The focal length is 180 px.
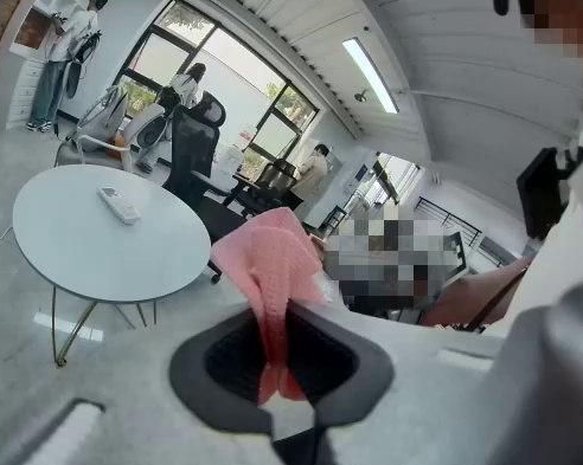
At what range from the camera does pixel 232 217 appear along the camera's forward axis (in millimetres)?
1246

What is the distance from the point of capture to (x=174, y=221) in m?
0.454

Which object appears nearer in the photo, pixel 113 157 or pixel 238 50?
pixel 113 157

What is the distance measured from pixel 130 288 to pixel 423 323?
0.434m

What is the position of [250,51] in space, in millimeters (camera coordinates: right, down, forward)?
(-643, -3102, 2133)

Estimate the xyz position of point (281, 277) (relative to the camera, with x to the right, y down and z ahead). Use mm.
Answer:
(-5, 25, 98)

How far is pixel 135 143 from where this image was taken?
6.601ft

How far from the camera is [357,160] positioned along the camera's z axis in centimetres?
416.4

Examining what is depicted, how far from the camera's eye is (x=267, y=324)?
0.094 m

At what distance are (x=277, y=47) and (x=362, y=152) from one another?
302.2 cm

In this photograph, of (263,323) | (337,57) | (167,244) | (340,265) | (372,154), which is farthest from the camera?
(372,154)

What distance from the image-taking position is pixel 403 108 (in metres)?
2.075

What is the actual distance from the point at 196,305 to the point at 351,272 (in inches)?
46.93

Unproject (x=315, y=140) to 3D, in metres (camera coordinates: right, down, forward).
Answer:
(0.493, -1.772, 3.179)

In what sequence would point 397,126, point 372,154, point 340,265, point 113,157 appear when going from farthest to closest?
point 372,154, point 397,126, point 113,157, point 340,265

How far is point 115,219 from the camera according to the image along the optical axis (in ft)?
0.975

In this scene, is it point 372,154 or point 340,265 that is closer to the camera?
point 340,265

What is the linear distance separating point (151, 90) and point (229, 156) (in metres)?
1.777

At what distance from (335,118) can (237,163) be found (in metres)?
2.343

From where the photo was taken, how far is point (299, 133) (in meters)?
3.443

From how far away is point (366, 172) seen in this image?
4454mm

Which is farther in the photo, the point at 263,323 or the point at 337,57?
the point at 337,57

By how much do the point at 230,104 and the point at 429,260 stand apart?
349.4 cm
